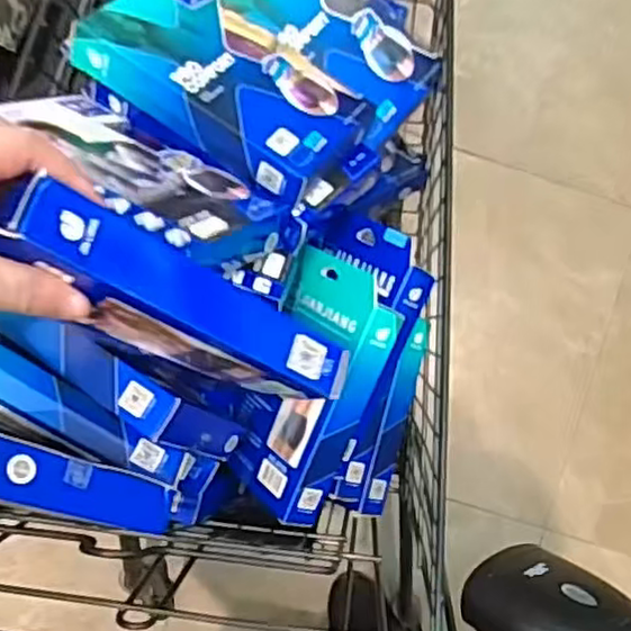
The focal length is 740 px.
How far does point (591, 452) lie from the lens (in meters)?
1.212

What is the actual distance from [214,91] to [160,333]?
240 millimetres

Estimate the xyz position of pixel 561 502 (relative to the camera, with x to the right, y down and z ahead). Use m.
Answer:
(0.418, 0.320, 1.191)

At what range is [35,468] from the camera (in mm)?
417

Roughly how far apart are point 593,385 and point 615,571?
31.8 cm

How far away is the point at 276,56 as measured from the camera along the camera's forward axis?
25.31 inches

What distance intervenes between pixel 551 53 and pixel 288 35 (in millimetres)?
767

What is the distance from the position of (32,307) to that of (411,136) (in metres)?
0.653

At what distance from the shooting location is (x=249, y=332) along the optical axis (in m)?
0.436

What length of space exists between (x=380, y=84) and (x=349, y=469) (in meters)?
0.336

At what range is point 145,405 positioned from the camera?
49.7 cm

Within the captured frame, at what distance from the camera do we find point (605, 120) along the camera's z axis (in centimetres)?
128.5

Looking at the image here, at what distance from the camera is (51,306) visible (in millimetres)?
378

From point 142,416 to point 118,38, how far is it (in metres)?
0.274

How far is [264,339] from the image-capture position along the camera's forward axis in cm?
44.0

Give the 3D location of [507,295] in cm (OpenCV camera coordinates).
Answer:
(32.1, -2.2, 124.3)

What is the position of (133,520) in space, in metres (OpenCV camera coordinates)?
(-0.114, 0.131, 0.460)

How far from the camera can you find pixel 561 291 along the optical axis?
1.243 meters
